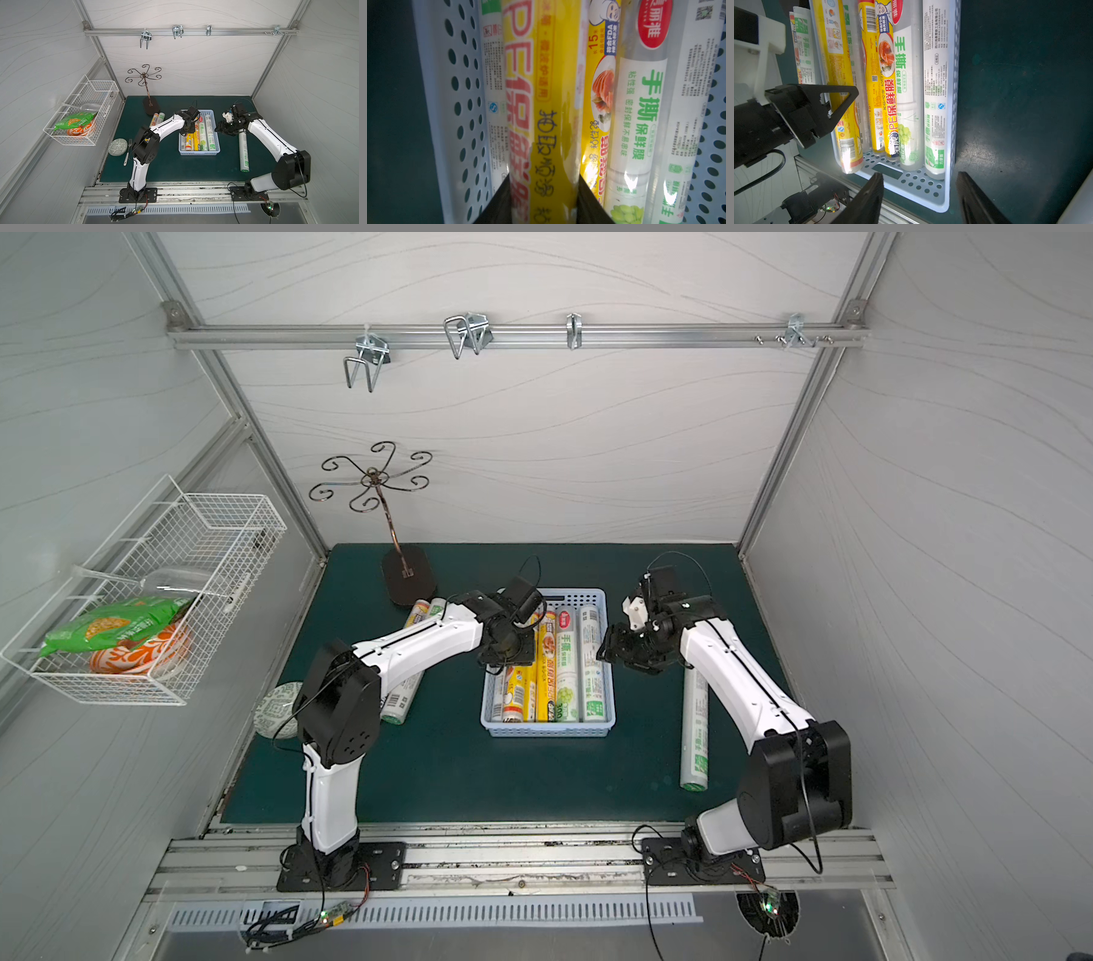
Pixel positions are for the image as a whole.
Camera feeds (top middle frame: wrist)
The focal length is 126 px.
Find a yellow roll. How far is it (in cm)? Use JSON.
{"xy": [547, 97], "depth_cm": 5.6}
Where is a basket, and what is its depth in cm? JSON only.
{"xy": [459, 97], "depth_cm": 8.2}
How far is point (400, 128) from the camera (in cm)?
13.8
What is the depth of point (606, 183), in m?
0.14
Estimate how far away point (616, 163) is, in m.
0.13
